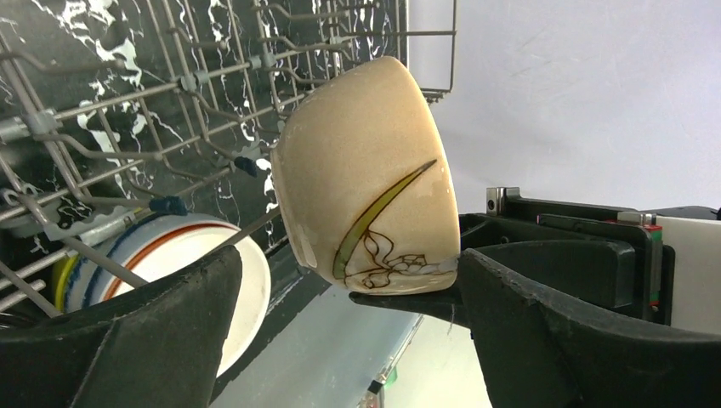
**What depth does the camera see pixel 482,73 at?
A) 44.8 centimetres B) 99.5 centimetres C) 66.7 centimetres**
C

**i need the depth for pixel 659,70
A) 226.5 centimetres B) 110.1 centimetres C) 53.6 centimetres**
C

**Work out how far pixel 686,312 is from the camera's viewpoint.
A) 13.2 centimetres B) 2.9 centimetres C) 6.2 centimetres**
A

**Distance of pixel 485,48 from the lens?
A) 43.0 centimetres B) 64.4 centimetres**
B

